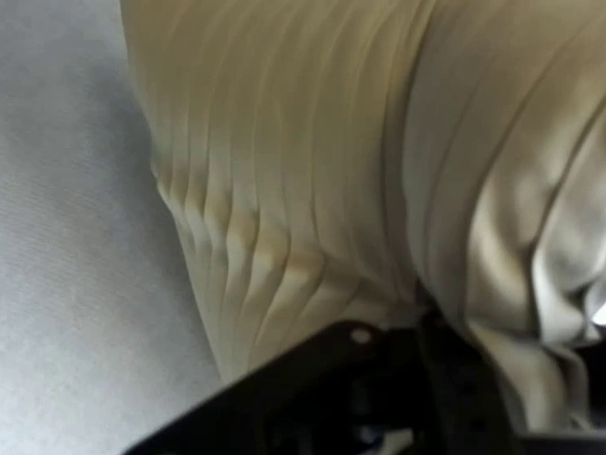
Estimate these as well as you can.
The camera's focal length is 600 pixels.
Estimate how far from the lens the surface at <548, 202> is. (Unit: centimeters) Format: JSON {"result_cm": 10.5}
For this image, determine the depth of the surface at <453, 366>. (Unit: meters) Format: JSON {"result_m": 0.103}
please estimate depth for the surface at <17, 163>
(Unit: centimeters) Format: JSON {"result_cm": 38.5}
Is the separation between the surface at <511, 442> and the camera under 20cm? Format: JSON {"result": true}
